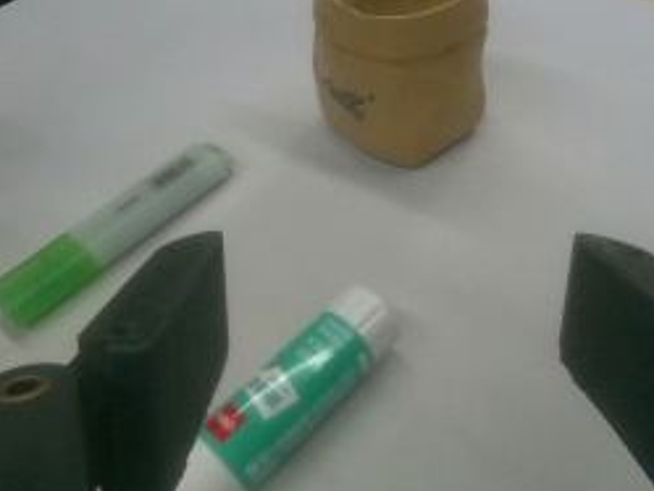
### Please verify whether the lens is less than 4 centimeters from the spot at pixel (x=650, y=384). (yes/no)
no

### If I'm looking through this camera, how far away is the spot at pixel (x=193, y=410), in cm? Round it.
approximately 8 centimeters

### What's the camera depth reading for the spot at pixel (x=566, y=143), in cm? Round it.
approximately 27 centimeters

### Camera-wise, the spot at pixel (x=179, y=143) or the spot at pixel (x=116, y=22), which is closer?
the spot at pixel (x=179, y=143)

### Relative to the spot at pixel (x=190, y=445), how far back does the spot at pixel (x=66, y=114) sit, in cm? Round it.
approximately 27 centimeters

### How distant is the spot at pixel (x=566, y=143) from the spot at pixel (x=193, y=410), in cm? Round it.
approximately 24 centimeters

